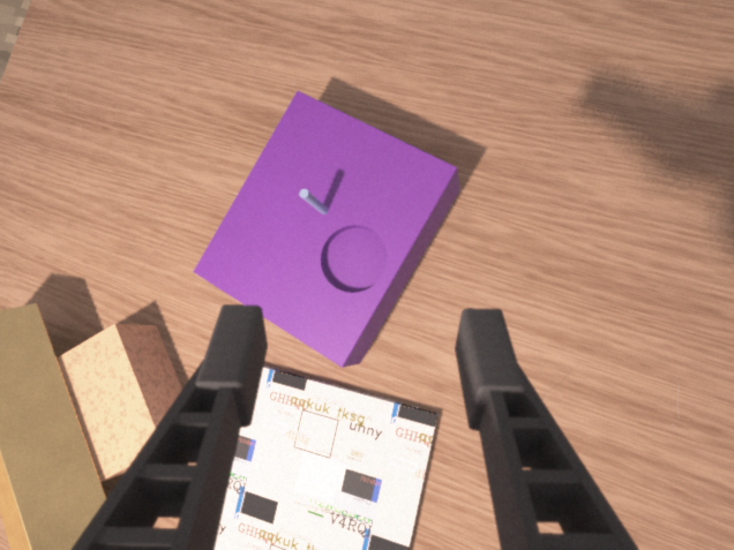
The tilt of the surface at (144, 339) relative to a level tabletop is 90 degrees.
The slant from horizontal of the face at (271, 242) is 0 degrees.
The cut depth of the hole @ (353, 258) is 0.3 inches.
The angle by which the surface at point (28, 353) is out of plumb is 35 degrees.
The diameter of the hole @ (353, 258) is 1.7 inches.
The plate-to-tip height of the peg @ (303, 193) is 1.5 inches.
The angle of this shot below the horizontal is 76 degrees.
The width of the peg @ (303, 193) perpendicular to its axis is 0.2 inches.
